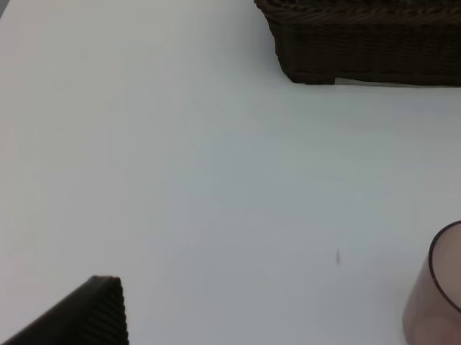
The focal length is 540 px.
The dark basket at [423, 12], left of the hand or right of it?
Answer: right
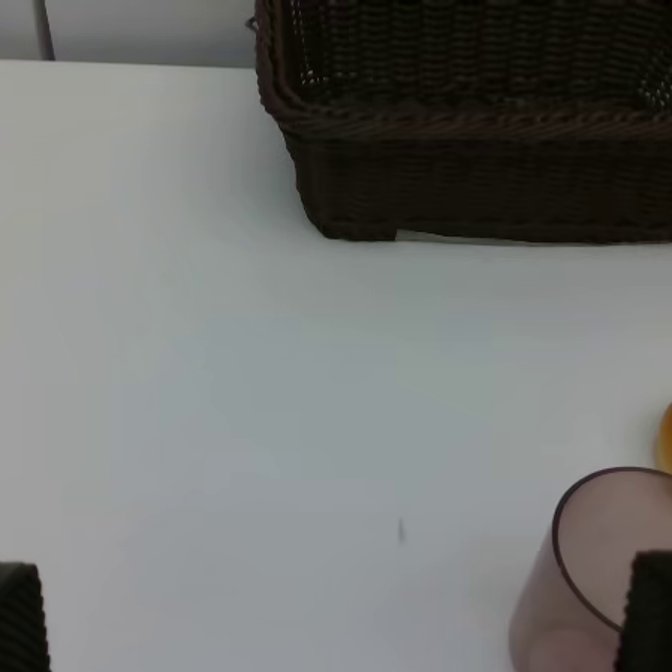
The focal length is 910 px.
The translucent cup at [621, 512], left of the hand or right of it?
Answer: right
